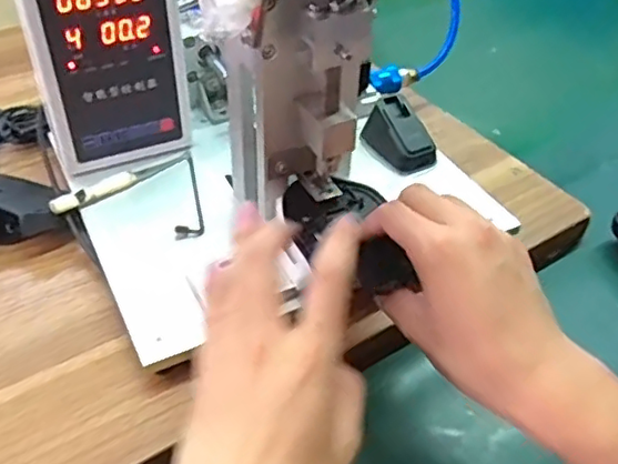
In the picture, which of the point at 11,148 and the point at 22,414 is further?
the point at 11,148

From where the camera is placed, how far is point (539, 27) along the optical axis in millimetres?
1267

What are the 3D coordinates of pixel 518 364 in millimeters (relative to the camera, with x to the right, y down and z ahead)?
(106, 67, 331)

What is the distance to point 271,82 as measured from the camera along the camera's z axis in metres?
0.401

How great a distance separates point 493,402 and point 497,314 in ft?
0.151

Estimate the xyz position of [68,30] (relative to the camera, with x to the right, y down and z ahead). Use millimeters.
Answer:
(-169, -141, 459)

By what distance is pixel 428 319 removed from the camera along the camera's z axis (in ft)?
1.170

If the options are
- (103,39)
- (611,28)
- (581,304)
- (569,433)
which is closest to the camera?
(569,433)

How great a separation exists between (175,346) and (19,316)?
0.418 feet

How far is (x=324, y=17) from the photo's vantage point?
358 mm

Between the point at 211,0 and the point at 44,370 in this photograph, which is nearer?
the point at 211,0

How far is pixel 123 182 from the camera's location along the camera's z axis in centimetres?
51.8

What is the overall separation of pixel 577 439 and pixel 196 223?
295 millimetres

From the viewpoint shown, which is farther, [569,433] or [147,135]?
[147,135]

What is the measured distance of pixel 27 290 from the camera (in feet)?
1.545

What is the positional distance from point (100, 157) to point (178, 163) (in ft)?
0.203

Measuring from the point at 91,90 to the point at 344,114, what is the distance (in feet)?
0.690

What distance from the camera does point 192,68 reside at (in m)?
0.588

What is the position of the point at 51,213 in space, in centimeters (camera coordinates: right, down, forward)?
(-19.3, -1.4, 49.1)

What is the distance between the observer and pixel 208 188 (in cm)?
52.5

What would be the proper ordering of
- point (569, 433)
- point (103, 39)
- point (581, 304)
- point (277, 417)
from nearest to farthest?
point (277, 417) → point (569, 433) → point (103, 39) → point (581, 304)

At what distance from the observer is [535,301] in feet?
1.135

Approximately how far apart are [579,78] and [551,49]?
0.078 meters
